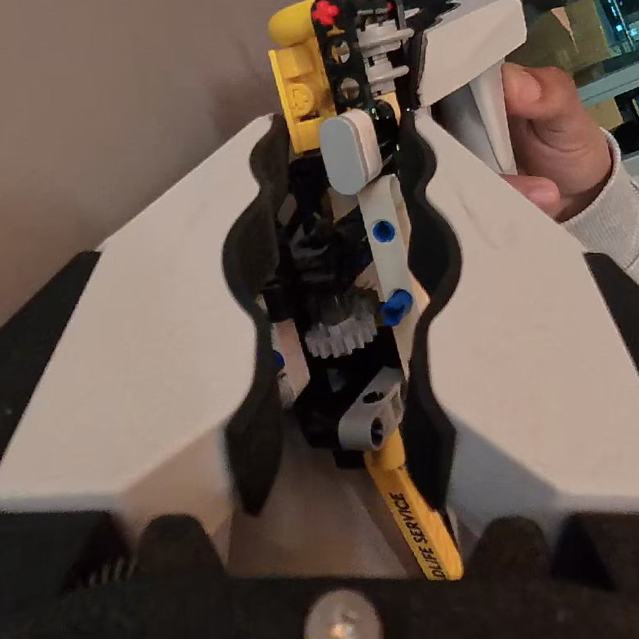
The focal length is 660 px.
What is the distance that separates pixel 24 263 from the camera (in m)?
0.129

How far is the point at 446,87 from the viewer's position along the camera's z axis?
6.51 inches

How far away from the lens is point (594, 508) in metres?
0.067

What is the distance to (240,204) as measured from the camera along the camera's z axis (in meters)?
0.103

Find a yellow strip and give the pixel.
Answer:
(418, 520)

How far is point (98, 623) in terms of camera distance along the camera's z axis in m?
0.058

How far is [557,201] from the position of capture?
26.1 centimetres

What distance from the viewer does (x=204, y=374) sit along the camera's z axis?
0.079m

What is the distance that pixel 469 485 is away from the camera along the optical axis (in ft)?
0.249
